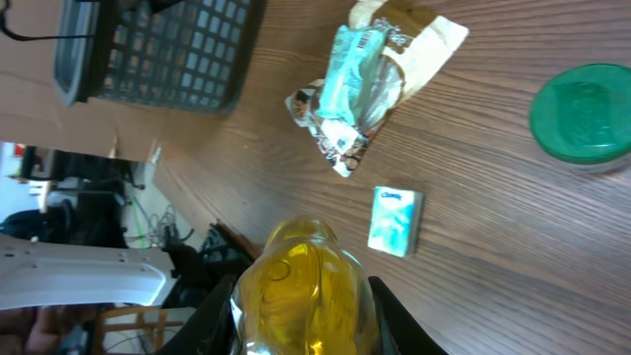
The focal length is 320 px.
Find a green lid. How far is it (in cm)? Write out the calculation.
Location: (582, 105)
Edge pixels: (580, 67), (580, 164)
Span in pixels = 164 − 67 = 97 px
Physical span ≈ 6.5 cm
Depth = focal length × physical span ÷ span in pixels = 320 × 6.5 ÷ 97 = 21.4 cm
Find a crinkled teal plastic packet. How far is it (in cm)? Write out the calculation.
Location: (358, 45)
Edge pixels: (337, 118), (363, 29)
Span in pixels = √((363 − 337)² + (118 − 29)²) = 93 px
Physical span ≈ 11.3 cm
Depth = focal length × physical span ÷ span in pixels = 320 × 11.3 ÷ 93 = 38.9 cm
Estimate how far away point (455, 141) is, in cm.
35.0
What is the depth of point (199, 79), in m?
0.582
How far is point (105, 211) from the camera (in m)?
3.556
